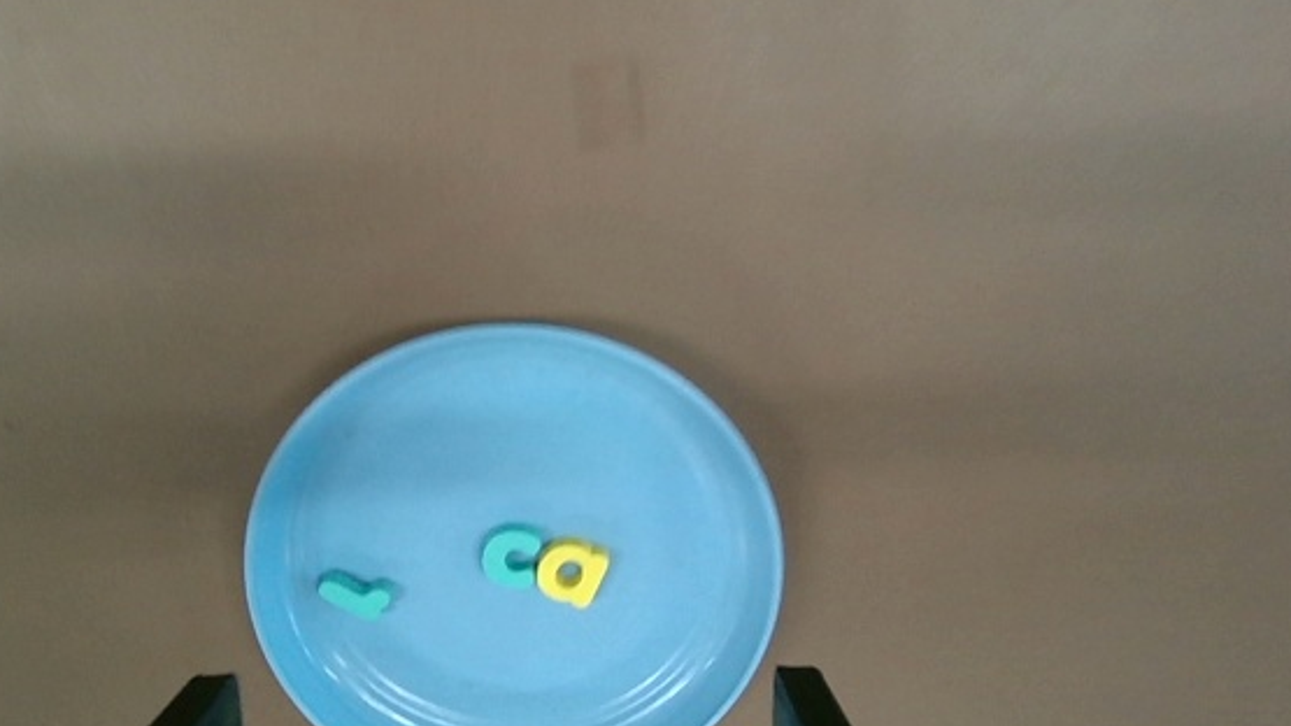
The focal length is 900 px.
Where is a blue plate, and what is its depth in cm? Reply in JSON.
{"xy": [487, 692], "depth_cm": 36.5}
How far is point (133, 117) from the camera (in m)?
0.31
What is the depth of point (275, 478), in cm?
32.0
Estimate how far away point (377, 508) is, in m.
0.34
